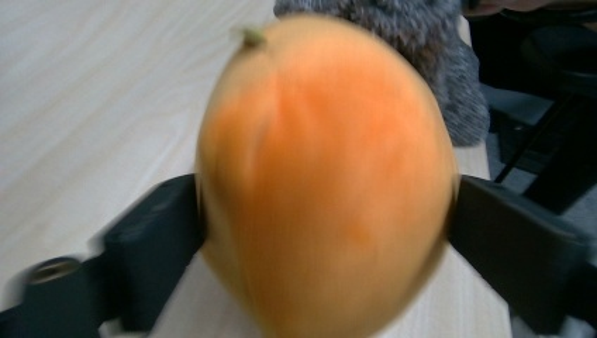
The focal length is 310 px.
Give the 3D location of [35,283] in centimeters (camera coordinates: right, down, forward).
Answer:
(-4.2, 1.8, 4.9)

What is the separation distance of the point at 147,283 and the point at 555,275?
8.5 centimetres

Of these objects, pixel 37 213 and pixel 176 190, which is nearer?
pixel 176 190

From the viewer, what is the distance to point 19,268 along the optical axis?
148 millimetres

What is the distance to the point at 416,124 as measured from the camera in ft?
0.28

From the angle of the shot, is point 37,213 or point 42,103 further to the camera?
point 42,103

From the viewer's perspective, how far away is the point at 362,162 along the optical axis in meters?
0.08

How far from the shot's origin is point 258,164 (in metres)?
0.08

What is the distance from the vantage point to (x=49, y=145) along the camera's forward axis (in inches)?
7.50

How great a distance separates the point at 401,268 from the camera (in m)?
0.08

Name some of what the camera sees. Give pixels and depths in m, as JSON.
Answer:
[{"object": "fruit", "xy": [324, 183], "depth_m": 0.075}]

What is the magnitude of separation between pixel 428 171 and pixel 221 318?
0.12 metres

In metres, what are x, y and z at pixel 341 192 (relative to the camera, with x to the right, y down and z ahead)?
(0.011, 0.006, 0.076)

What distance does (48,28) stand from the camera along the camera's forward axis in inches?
10.07

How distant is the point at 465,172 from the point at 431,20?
137 mm

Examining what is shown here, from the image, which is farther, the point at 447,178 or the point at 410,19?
the point at 410,19

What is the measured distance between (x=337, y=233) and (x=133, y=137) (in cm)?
18.0

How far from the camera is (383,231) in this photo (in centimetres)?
7.9
